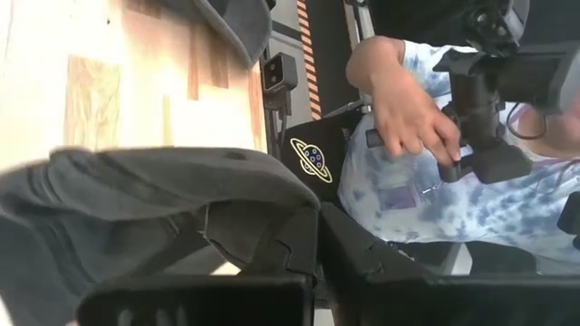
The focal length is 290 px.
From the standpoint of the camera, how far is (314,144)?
0.88 meters

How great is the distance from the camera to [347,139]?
3.042 ft

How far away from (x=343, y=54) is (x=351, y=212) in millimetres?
1508

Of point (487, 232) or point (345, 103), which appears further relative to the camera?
point (345, 103)

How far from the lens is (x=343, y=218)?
8.9 centimetres

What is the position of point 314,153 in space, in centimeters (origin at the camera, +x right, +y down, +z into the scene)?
(6.5, -3.7, 87.0)

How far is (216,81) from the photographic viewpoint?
388 mm

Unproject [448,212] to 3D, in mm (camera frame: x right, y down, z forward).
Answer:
(369, 110, 690)

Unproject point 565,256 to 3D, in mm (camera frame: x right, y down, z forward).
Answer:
(630, 210, 671)

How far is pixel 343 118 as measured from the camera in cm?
97.2

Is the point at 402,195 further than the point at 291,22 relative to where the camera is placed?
No

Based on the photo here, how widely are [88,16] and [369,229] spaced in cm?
79.8

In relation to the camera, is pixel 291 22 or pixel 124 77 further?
pixel 291 22

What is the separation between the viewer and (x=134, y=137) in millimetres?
311

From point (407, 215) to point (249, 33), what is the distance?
1.925 feet

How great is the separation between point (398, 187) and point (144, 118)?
0.62 metres

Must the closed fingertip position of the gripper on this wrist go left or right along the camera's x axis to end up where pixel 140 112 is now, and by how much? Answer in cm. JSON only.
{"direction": "left", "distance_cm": 17.6}

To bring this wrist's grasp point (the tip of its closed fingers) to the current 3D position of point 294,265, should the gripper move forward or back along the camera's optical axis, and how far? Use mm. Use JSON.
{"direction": "back", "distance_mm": 48}

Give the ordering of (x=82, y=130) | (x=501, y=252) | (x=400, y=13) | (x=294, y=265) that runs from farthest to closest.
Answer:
(x=400, y=13) → (x=501, y=252) → (x=82, y=130) → (x=294, y=265)

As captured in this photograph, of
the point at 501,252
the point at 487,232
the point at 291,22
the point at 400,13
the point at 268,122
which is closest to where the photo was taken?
the point at 268,122

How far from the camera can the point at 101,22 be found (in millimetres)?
315

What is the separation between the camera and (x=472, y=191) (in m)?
0.66

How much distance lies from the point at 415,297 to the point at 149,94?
1.164 feet

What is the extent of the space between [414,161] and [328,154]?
26.0 centimetres

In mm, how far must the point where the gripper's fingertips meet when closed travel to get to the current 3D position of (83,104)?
292

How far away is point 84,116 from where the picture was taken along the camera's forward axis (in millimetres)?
286

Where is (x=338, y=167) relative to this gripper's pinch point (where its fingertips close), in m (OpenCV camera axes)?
(0.134, -0.016, 0.799)
